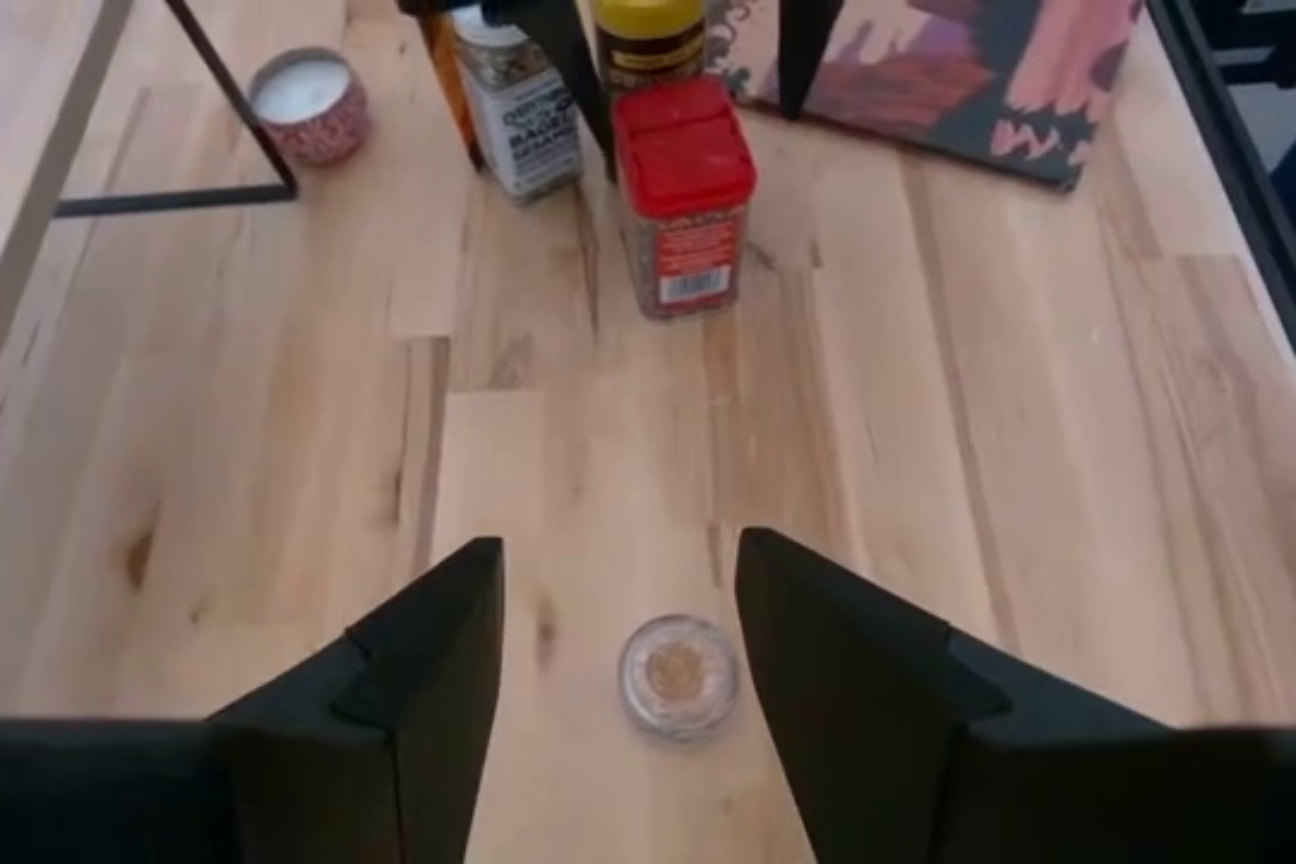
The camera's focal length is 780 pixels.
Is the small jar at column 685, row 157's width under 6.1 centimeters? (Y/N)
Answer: Y.
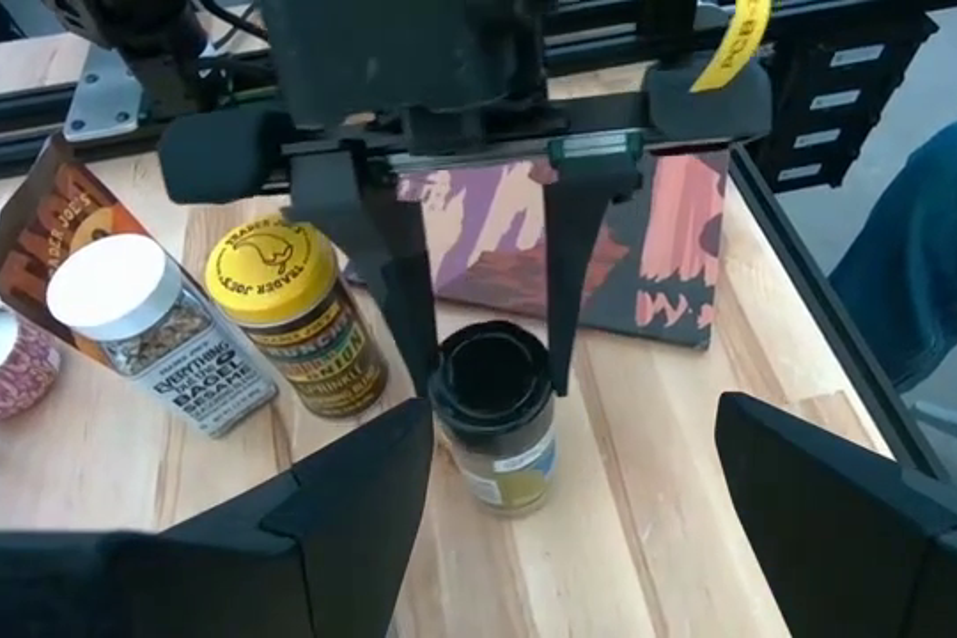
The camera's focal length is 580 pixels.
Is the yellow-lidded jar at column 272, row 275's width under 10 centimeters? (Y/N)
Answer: Y.
